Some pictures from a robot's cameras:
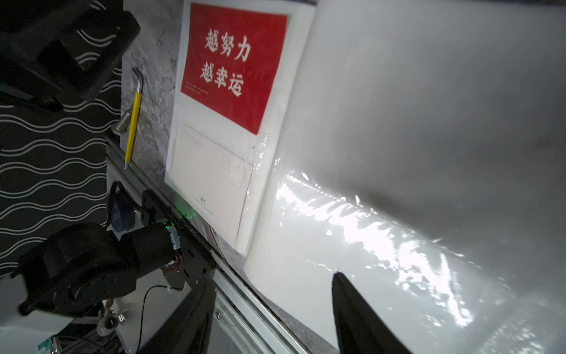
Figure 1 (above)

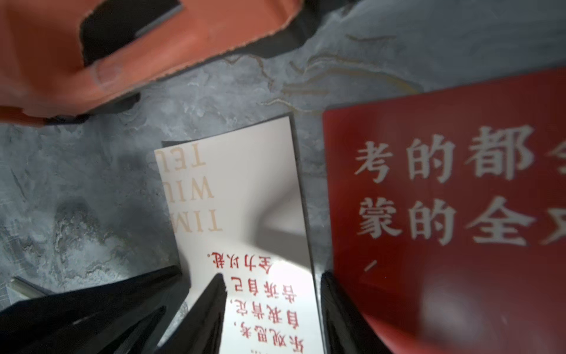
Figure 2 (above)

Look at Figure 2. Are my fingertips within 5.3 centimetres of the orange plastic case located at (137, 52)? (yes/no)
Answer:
No.
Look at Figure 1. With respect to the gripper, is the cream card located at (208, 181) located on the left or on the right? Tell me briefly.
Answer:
Left.
